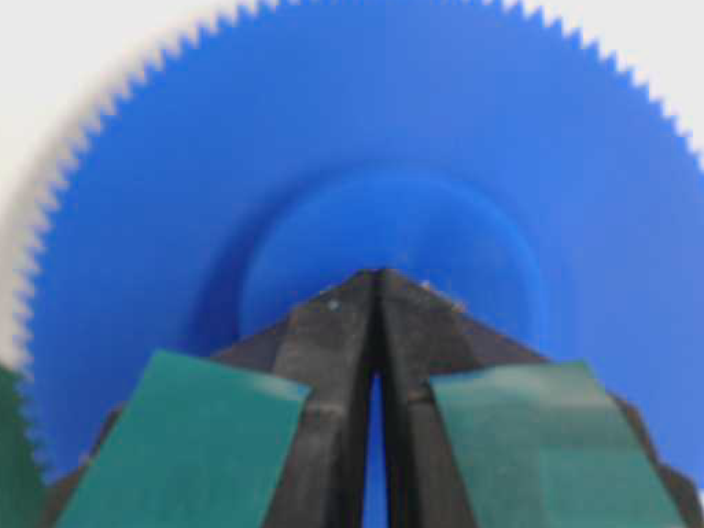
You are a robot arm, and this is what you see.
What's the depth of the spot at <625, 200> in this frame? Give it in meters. 0.160
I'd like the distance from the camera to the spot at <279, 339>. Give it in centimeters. 11.2
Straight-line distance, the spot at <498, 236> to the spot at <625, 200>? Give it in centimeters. 2.5
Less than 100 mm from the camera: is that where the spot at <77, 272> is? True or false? false
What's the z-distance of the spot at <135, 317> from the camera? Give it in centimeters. 15.8
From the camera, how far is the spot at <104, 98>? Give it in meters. 0.180
